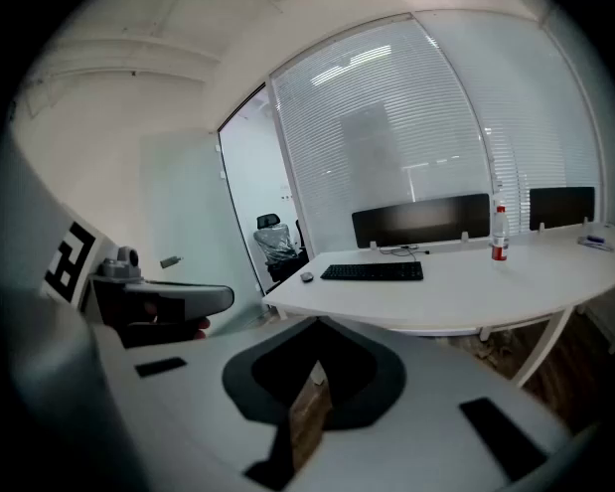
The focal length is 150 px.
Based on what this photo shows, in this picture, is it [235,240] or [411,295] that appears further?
[235,240]

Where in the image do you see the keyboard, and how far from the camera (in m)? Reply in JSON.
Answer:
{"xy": [373, 272], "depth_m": 0.587}

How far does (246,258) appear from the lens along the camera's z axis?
68.72 inches

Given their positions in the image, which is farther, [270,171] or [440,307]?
[270,171]

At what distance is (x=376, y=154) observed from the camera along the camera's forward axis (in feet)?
2.458

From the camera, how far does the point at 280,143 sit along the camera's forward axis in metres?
1.048

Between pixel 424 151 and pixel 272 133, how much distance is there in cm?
306.1

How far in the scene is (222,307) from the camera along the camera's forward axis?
0.470 ft

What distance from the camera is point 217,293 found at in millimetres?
140

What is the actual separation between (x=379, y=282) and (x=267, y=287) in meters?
1.951

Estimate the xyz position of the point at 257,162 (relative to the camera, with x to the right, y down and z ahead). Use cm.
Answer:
(-86.7, -143.7, 233.0)

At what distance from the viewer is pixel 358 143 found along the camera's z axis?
78.2 cm

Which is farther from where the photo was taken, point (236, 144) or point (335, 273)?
point (236, 144)

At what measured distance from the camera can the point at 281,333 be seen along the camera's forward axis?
0.077 meters

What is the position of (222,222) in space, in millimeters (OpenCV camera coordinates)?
(-967, -267, 1563)

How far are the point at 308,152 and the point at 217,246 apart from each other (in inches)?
52.04

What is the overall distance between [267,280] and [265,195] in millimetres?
1400

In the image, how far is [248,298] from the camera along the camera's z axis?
5.631 ft
